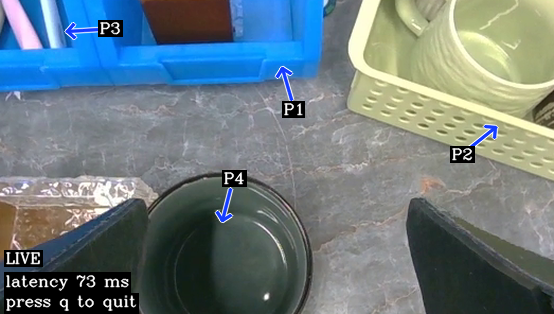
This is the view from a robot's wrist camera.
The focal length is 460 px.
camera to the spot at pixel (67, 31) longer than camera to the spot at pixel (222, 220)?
Yes
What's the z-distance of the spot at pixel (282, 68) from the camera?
332 mm
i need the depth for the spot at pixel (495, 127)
299 mm
